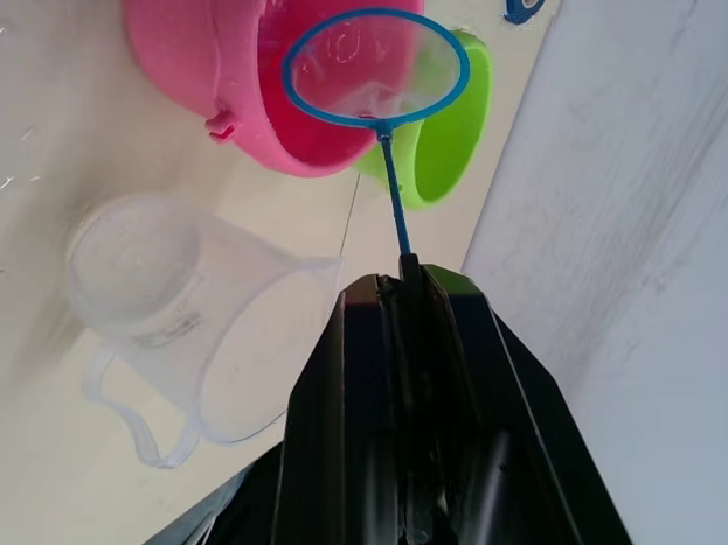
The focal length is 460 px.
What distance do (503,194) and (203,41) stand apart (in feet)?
1.741

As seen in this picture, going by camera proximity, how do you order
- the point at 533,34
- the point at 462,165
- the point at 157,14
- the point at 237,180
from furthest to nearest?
1. the point at 533,34
2. the point at 462,165
3. the point at 237,180
4. the point at 157,14

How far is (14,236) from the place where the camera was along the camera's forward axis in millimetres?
176

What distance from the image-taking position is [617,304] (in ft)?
2.280

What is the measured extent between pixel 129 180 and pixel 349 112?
104 millimetres

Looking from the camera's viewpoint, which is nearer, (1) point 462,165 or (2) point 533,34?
(1) point 462,165

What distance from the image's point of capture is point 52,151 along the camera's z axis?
0.567ft

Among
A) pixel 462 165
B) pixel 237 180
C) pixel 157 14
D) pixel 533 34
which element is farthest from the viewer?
pixel 533 34

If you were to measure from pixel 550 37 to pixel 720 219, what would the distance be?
32.5 cm

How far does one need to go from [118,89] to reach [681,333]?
2.442 ft

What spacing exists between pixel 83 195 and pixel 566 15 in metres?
0.589

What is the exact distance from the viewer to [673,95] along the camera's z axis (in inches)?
22.80

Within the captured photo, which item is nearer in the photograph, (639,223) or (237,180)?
(237,180)

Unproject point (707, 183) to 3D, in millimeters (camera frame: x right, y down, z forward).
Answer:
(448, -116, 585)

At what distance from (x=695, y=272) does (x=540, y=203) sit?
0.749ft

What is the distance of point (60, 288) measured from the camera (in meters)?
0.199

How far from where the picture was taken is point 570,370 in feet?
2.520

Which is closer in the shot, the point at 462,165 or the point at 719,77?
the point at 462,165

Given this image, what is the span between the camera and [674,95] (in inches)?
22.76

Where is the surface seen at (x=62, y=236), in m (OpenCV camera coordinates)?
(-0.127, -0.015, 0.192)

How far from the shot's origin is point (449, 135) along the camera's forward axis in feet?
1.119

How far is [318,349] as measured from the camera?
0.070 m

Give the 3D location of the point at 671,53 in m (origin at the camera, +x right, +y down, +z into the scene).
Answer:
(0.391, -0.279, 0.569)
